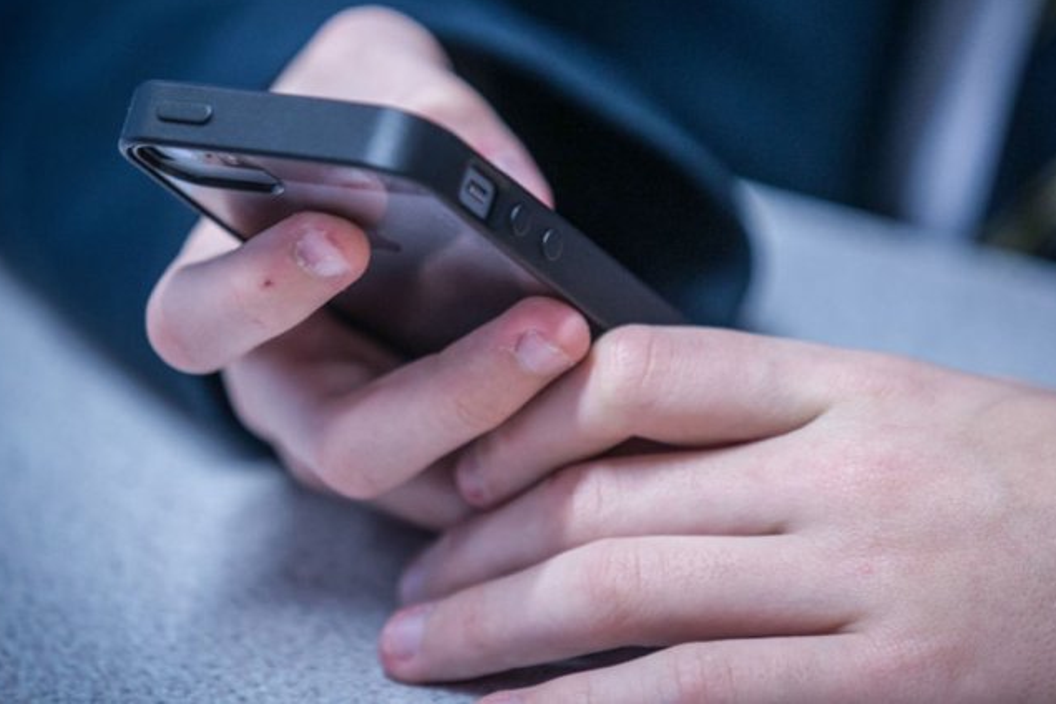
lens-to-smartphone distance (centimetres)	26.7
